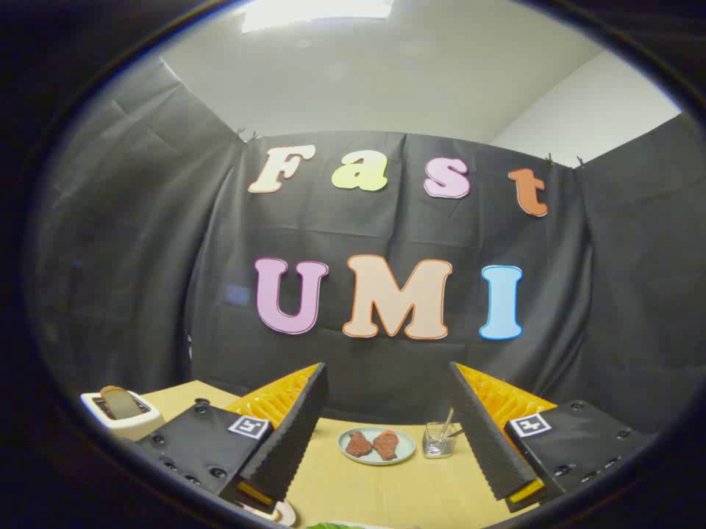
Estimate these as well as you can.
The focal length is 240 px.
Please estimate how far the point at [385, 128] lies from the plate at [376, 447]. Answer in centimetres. 223.7 cm.
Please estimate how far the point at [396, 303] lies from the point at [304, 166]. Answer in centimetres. 77.5 cm.
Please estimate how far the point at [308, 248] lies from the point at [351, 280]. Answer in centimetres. 21.2 cm.
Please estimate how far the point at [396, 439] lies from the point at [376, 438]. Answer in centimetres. 5.5 cm.
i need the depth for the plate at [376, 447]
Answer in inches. 17.5 in.
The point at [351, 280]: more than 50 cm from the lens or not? Yes.
